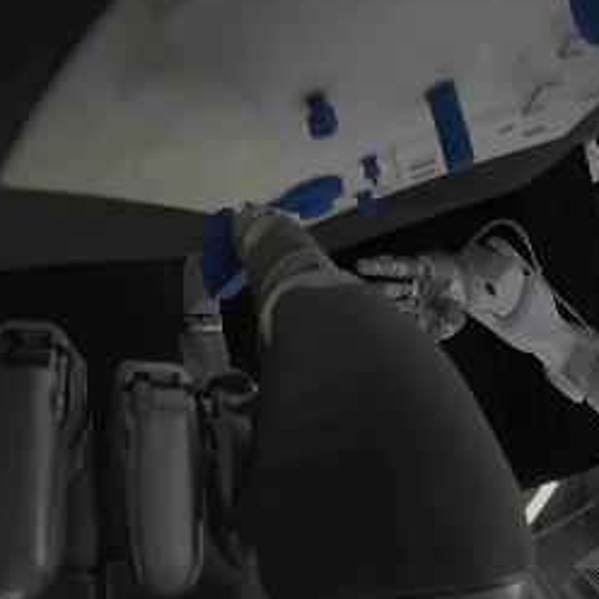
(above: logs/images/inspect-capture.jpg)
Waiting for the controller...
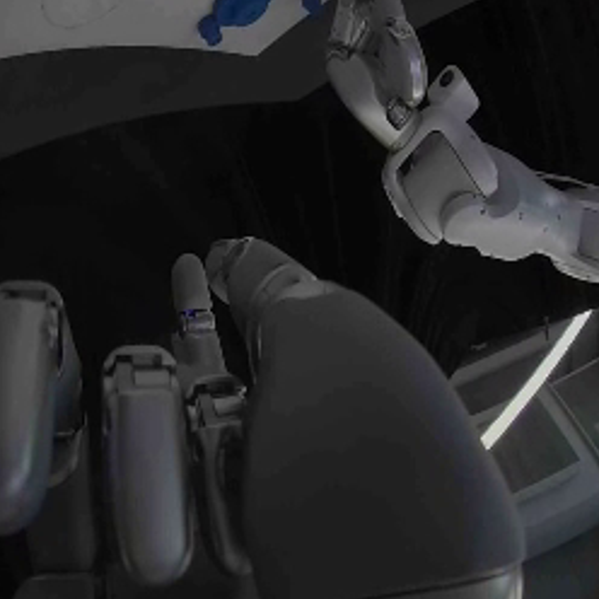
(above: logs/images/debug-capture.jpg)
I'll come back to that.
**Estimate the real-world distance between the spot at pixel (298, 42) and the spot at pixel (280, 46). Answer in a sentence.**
The distance is about 0.029 m.

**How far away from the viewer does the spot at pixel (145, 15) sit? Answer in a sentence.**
The spot at pixel (145, 15) sits about 0.199 m away.

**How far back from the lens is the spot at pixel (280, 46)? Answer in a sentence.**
I'd say 0.411 m.

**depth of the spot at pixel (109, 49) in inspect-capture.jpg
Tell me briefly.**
0.085 m, roughly.

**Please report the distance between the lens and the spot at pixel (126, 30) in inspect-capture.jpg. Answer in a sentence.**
I'd say 0.082 m.

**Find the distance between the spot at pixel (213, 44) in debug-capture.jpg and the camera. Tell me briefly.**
0.262 m or so.

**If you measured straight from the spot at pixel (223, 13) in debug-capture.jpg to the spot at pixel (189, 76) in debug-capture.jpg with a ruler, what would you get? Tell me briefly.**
0.127 m or so.

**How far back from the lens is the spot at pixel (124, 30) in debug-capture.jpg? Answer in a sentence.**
I'd estimate 0.198 m.

